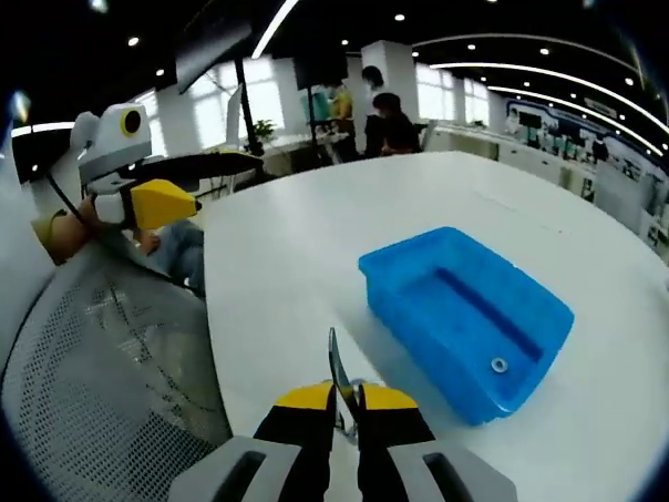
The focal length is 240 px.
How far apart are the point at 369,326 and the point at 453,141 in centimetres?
328.2

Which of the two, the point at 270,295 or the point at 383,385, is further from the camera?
the point at 270,295

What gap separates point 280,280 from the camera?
0.275 meters

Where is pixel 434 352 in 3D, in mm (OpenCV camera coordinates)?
(67, 67, 134)

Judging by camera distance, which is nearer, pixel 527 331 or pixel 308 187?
pixel 527 331

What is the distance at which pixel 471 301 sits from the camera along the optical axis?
20.5 centimetres

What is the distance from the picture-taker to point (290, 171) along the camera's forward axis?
9.133ft

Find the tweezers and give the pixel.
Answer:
(335, 365)

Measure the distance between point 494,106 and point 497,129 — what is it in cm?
71.0

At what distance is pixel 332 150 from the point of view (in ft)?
7.106

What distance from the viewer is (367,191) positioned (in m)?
0.514

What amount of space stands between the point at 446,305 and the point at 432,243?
0.067 meters

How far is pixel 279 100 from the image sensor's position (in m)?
3.497

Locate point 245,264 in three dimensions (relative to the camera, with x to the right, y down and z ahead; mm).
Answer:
(-126, 17, 314)

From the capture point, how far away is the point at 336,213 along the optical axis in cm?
42.2

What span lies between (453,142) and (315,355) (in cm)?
332.7

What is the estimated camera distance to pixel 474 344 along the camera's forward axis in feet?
0.540

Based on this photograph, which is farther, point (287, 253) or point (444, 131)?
point (444, 131)
